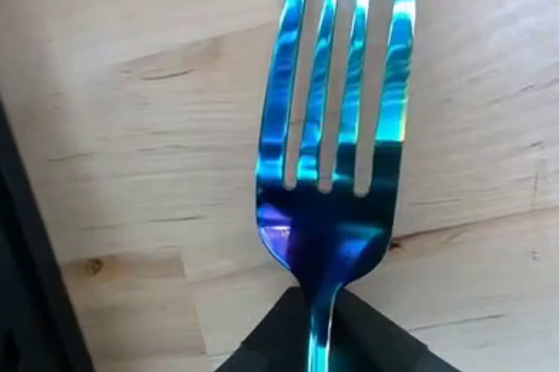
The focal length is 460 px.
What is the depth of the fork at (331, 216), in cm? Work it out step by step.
Physical size ≈ 2.6 cm
Opposite edges: (255, 208), (391, 223)
Size in the image = √((391 − 255)² + (223 − 208)²) = 137 px
Depth = focal length × physical size ÷ size in the image = 460 × 2.6 ÷ 137 = 8.7 cm
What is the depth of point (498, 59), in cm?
8.2
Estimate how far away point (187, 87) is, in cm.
9.7
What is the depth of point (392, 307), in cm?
10.2
